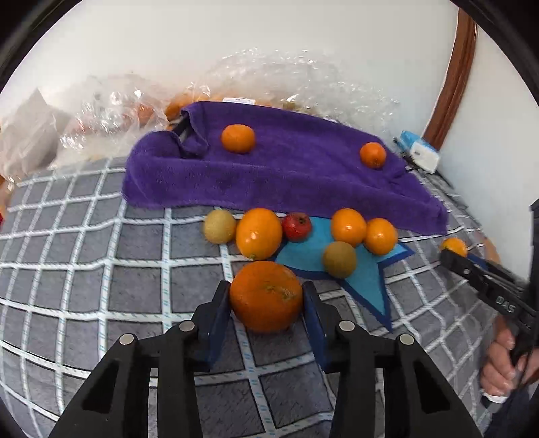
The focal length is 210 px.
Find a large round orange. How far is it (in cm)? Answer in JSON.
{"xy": [266, 297], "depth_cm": 9.7}
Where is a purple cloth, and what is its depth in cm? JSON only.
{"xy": [304, 163], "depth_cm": 23.9}
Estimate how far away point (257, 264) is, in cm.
11.0
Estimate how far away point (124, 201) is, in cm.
15.1
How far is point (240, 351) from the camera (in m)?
0.10
